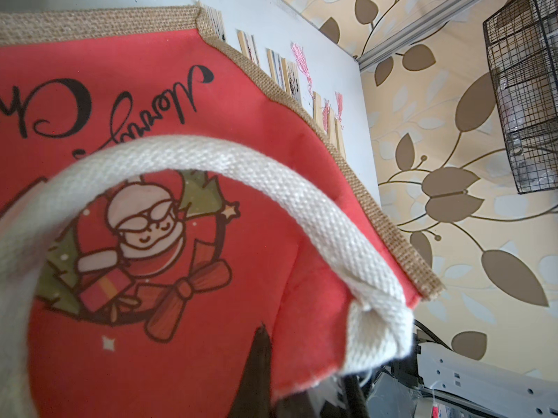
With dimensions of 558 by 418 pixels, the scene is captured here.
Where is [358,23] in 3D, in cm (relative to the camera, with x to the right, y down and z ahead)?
(22.4, -49.3, 66.6)

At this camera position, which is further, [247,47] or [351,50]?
[351,50]

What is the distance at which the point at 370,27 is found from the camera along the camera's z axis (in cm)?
68.6

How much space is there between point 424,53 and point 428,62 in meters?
0.032

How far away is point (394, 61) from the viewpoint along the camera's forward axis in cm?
76.9

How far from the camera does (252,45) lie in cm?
43.2

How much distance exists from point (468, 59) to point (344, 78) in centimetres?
32.4

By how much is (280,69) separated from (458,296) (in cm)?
73.9

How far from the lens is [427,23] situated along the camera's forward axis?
2.248ft

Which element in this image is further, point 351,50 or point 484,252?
point 351,50

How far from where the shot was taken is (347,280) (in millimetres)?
81

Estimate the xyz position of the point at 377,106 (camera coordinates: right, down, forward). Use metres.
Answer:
(0.338, -0.330, 0.810)

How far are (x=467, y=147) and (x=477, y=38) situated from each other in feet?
0.869

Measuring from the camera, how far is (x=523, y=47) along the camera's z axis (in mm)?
511

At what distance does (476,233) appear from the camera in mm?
644

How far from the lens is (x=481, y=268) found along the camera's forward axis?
2.095 ft

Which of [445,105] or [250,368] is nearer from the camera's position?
[250,368]
